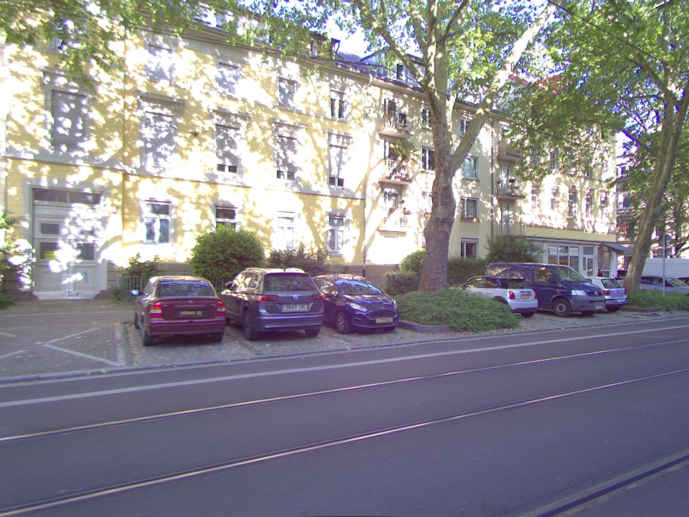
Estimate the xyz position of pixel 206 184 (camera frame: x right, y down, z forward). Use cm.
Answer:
(-663, -344, 2064)

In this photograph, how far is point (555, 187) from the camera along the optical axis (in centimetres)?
3433

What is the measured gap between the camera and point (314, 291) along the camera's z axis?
33.2ft

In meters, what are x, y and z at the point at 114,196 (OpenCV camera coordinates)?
(-9.68, -2.52, 18.10)

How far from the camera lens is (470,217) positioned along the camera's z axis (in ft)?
96.4

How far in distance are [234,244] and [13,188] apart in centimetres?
848

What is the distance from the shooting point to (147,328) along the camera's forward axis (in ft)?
28.0

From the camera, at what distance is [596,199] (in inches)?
1468

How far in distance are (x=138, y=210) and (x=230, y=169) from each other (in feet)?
22.2

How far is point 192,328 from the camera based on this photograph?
8826mm

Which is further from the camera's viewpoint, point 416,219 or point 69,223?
point 416,219

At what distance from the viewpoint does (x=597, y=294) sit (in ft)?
50.7

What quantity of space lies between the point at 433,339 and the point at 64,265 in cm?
1556

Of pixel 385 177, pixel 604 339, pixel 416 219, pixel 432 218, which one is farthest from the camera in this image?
pixel 416 219

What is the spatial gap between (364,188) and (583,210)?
75.6ft

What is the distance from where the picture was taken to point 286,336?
10.4 metres

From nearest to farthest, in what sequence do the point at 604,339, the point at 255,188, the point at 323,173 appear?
the point at 604,339
the point at 255,188
the point at 323,173

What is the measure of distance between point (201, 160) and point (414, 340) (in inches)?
587

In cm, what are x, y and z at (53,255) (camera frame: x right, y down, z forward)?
(-1168, -11, 1726)

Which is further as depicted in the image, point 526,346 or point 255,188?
point 255,188

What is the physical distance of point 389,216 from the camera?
25.5 meters

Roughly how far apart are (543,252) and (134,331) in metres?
31.2

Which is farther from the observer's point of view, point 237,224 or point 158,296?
point 237,224
